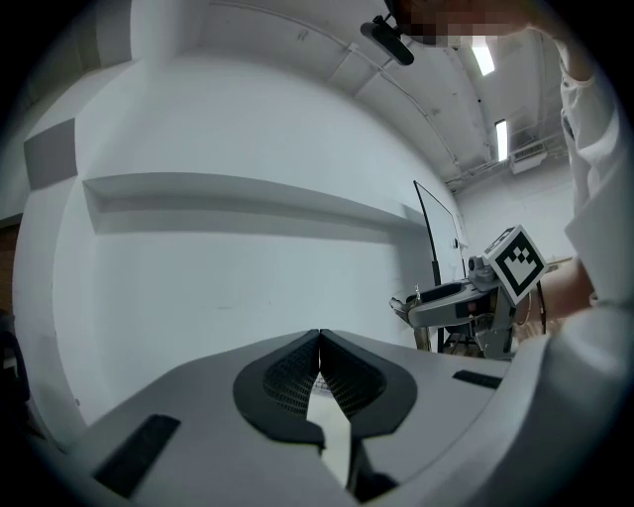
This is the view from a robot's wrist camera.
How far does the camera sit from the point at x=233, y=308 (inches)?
19.4 in or so.
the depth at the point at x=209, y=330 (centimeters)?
The depth is 43.2 cm.
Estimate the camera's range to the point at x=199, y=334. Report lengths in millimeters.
It's 410 mm away.
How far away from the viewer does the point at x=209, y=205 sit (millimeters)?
About 514 mm.
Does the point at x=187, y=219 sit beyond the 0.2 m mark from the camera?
Yes.
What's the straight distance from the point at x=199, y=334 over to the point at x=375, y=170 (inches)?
About 50.5 in, straight-line.
